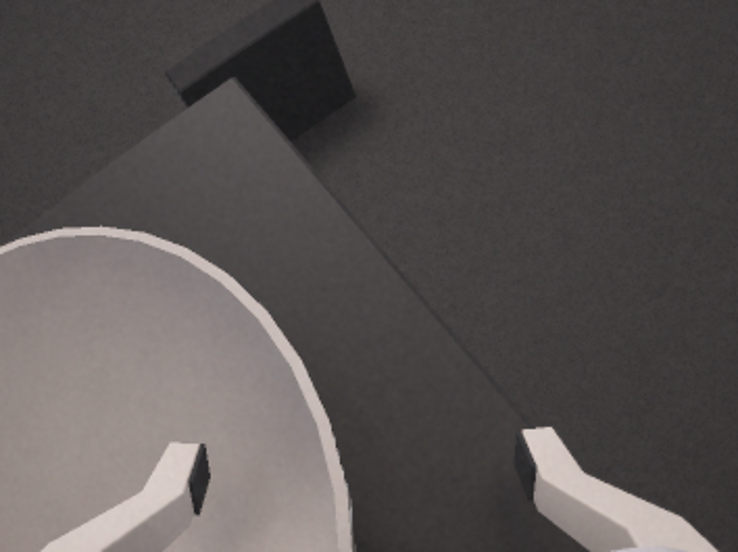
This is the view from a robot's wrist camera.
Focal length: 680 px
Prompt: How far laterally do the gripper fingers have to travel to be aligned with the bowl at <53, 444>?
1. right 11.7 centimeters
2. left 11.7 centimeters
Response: 2. left 11.7 centimeters

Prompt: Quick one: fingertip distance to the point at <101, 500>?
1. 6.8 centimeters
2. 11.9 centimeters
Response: 2. 11.9 centimeters

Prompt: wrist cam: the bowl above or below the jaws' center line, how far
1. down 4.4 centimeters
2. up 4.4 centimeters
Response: 1. down 4.4 centimeters

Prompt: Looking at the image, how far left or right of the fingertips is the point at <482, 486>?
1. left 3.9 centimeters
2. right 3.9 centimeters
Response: 2. right 3.9 centimeters

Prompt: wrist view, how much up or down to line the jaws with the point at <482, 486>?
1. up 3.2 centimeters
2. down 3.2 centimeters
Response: 2. down 3.2 centimeters

